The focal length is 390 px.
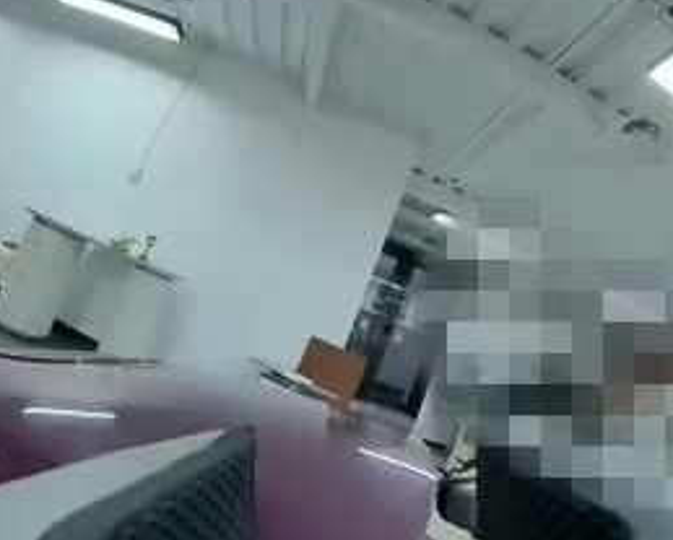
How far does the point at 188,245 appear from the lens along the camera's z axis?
9.124ft

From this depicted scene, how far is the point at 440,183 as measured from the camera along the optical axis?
3925 millimetres

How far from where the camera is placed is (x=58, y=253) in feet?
7.25

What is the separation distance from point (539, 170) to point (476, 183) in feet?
3.00

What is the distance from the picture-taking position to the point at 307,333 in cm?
287.3

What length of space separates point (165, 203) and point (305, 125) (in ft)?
4.03

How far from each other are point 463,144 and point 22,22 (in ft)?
13.68

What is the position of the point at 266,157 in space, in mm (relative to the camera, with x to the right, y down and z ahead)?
(-543, -859, 2908)

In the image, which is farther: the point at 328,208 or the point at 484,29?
the point at 328,208

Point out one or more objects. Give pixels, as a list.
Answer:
- lid (27, 421)

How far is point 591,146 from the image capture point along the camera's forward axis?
237.2 centimetres

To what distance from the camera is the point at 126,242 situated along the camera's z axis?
2507 mm

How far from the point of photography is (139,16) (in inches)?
88.93

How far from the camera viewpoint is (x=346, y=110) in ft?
9.95

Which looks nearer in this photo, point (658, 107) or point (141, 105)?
point (658, 107)

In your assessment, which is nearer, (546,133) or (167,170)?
(546,133)

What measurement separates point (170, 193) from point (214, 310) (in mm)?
927

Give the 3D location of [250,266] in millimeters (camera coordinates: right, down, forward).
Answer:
(-624, -24, 2837)
